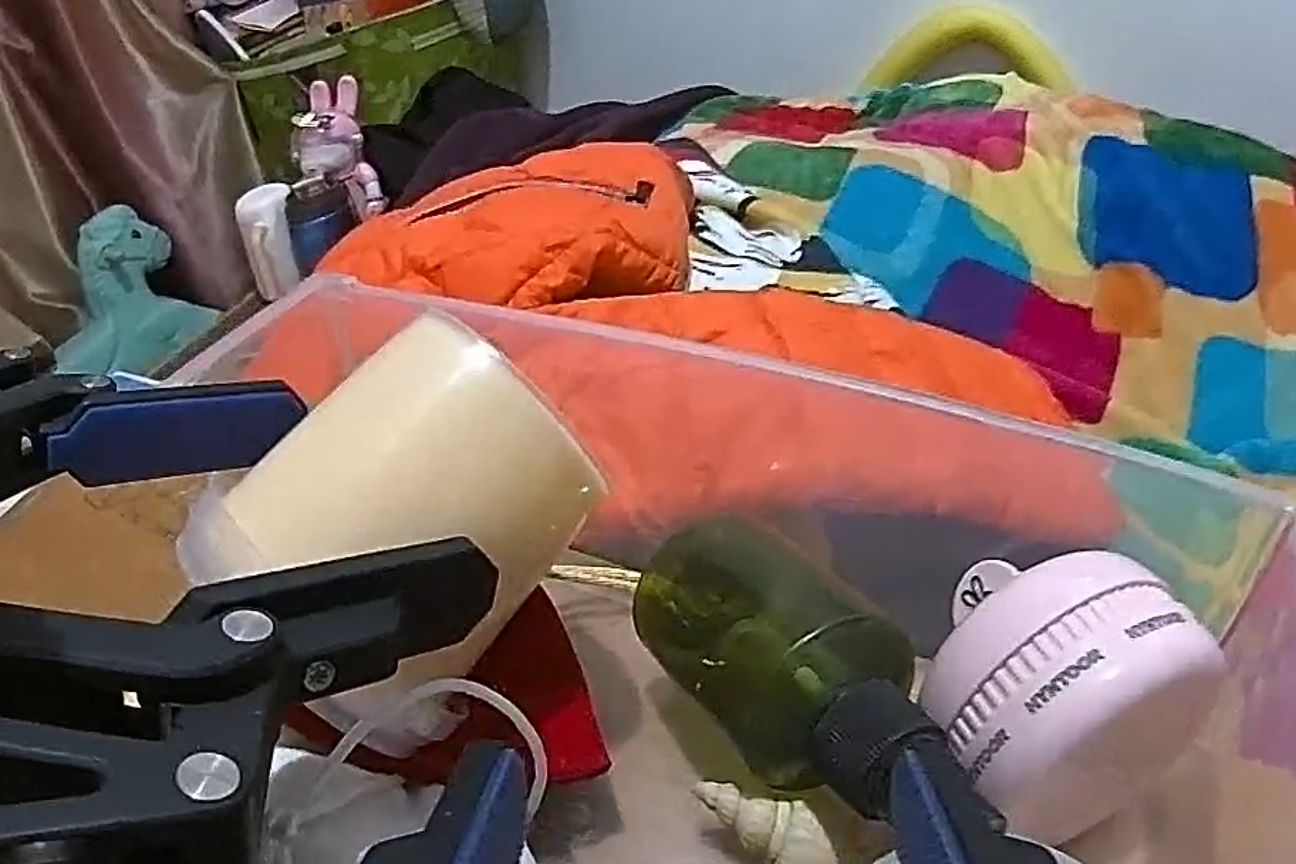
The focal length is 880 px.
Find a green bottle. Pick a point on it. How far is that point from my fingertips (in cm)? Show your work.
Where the fingertips would meet: at (707, 791), depth ≈ 12.9 cm
Green bottle: at (759, 634), depth ≈ 17.0 cm
Forward = object depth − fingertip depth = 17.0 − 12.9 = 4.1 cm
Right of the fingertips ≈ 1.0 cm
Down from the fingertips ≈ -2.0 cm
Total distance = √(forward² + right² + down²) = √(4.1² + 1.0² + (-2.0)²) = 4.7 cm
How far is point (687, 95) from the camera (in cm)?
86.1
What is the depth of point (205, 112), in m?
1.43
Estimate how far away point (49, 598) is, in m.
0.24
